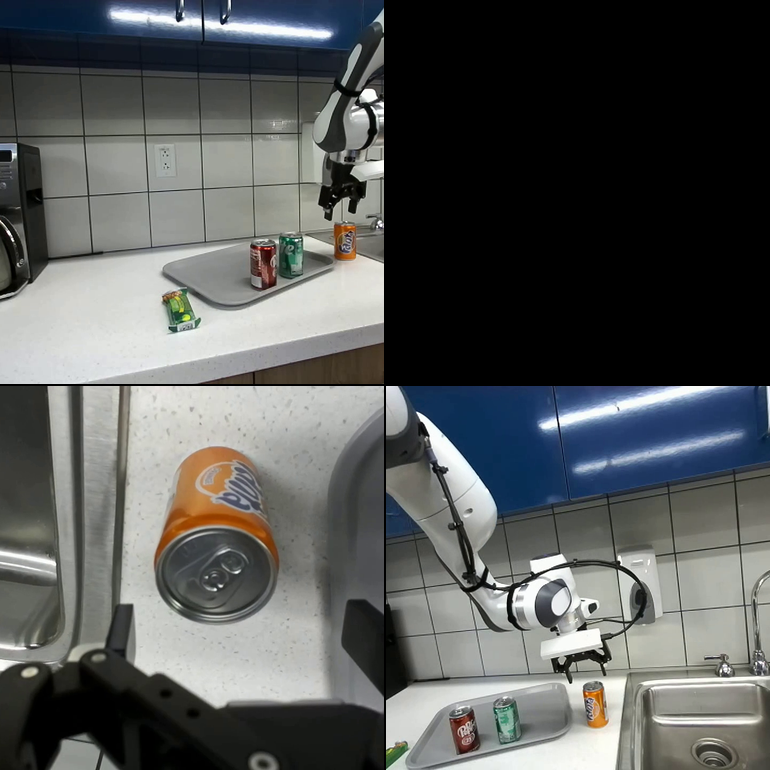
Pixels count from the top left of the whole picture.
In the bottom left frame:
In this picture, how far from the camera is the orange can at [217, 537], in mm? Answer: 164
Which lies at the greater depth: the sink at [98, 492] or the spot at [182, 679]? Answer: spot at [182, 679]
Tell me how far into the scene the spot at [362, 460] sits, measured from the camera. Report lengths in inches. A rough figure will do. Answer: 9
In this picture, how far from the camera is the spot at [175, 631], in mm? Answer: 336
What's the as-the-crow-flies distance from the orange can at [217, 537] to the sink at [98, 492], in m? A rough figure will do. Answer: 0.13
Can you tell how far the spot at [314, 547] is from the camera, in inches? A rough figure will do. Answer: 11
